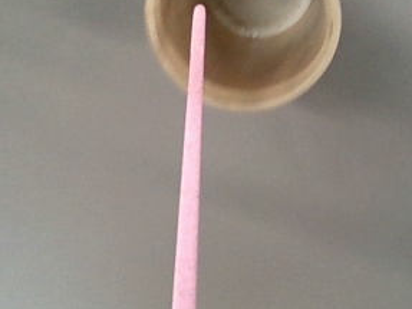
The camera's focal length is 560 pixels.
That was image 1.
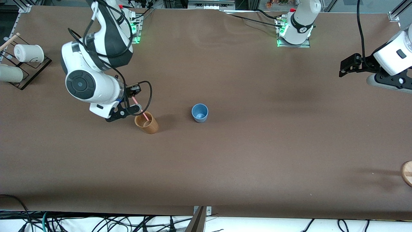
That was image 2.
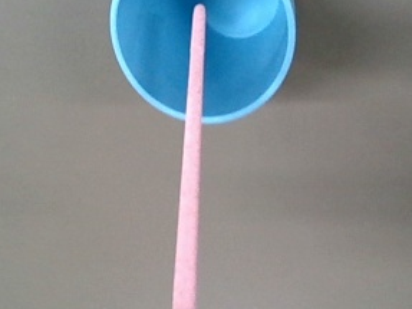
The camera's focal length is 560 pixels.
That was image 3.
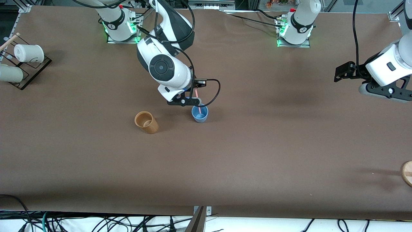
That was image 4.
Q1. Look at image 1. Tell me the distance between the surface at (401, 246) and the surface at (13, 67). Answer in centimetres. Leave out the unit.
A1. 31.5

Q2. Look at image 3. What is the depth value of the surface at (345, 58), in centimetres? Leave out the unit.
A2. 32.9

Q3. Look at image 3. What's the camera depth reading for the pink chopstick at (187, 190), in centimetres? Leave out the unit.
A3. 18.9

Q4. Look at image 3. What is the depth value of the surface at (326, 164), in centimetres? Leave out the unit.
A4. 35.8

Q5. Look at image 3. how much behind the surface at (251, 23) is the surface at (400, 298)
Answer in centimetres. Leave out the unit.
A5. 7.2

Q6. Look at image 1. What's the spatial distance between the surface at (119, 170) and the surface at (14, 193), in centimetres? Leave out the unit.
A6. 9.1

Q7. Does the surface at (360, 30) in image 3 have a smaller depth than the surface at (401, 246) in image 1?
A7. Yes.

